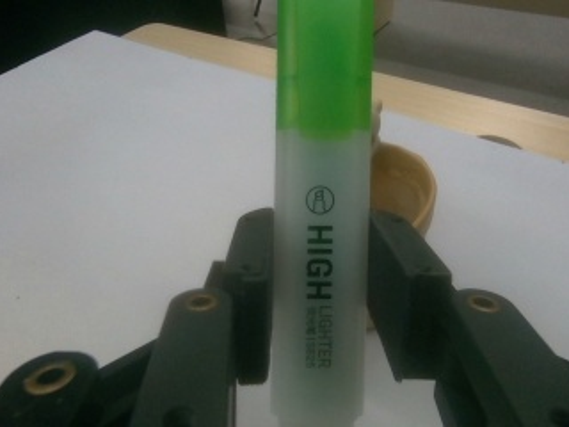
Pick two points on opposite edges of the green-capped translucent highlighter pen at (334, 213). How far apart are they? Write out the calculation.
Actual span ~ 2.1 cm
Endpoints: (276, 212), (367, 214)
Span in pixels = sqrt((367 - 276)**2 + (214 - 212)**2) = 91 px
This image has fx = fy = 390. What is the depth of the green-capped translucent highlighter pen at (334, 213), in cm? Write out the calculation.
Distance from the camera = focal length * actual span / span in pixels = 390 * 2.1 / 91 = 9.0 cm
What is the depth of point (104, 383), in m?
0.062
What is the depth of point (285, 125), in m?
0.089
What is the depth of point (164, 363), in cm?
5.5
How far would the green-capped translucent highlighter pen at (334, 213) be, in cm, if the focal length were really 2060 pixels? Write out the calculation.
Distance from the camera = focal length * actual span / span in pixels = 2060 * 2.1 / 91 = 47.5 cm
